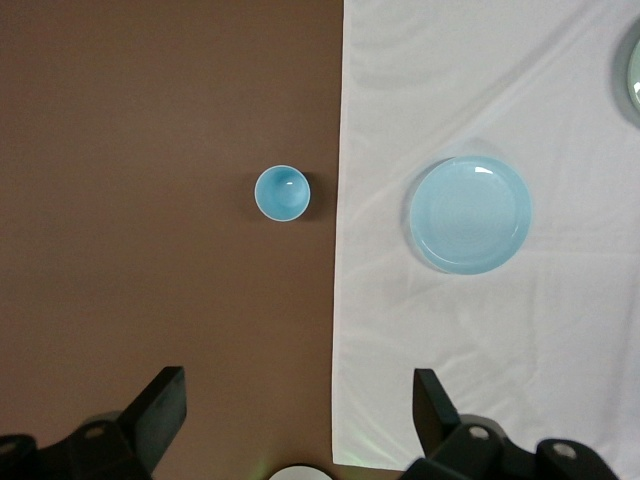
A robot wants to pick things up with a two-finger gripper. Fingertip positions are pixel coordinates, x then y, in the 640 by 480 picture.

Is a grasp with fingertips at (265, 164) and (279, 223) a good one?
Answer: Yes

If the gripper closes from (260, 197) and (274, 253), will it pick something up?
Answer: No

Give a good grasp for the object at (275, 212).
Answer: [[268, 165], [289, 222]]

